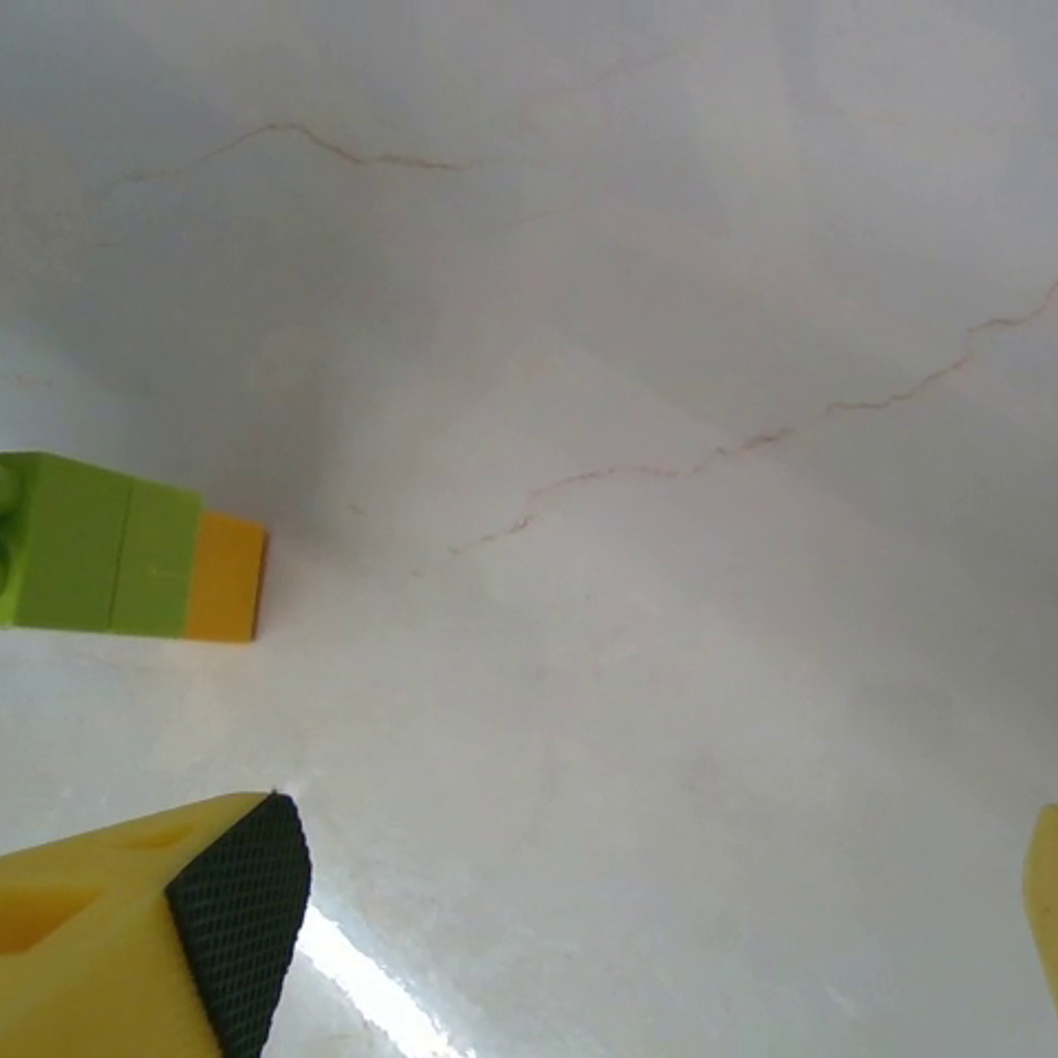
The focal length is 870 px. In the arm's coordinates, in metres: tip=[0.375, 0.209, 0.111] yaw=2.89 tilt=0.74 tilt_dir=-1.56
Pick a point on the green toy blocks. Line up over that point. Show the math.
Green toy blocks: at (104, 574)
Going straight down, the gripper lands at: (765, 792)
Error right in the image: about -0.125 m
Error up in the image: about 0.042 m
Image right, in the arm's axes = (cos(yaw), sin(yaw)) = (cos(2.89), sin(2.89)) = (-0.969, 0.249)
Image up, in the arm's axes = (-sin(yaw), cos(yaw)) = (-0.249, -0.969)
Move = error right * image right + error up * image up = -0.125 * (-0.969, 0.249) + 0.042 * (-0.249, -0.969) = (0.111, -0.072) m
New position = tip + move = (0.375, 0.209) + (0.111, -0.072) = (0.486, 0.137) m
Length of the move = sqrt(0.111^2 + (-0.072)^2) = 0.132 m
Lined up before moving (within 0.02 m)? 0.132 >= 0.02, so no
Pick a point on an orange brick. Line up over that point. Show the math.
Orange brick: at (225, 578)
Going straight down, the gripper lands at: (765, 792)
Error right in the image: about -0.131 m
Error up in the image: about 0.049 m
Image right, in the arm's axes = (cos(yaw), sin(yaw)) = (cos(2.89), sin(2.89)) = (-0.969, 0.249)
Image up, in the arm's axes = (-sin(yaw), cos(yaw)) = (-0.249, -0.969)
Move = error right * image right + error up * image up = -0.131 * (-0.969, 0.249) + 0.049 * (-0.249, -0.969) = (0.115, -0.080) m
New position = tip + move = (0.375, 0.209) + (0.115, -0.080) = (0.490, 0.129) m
Length of the move = sqrt(0.115^2 + (-0.080)^2) = 0.140 m
Lined up before moving (within 0.02 m)? 0.140 >= 0.02, so no
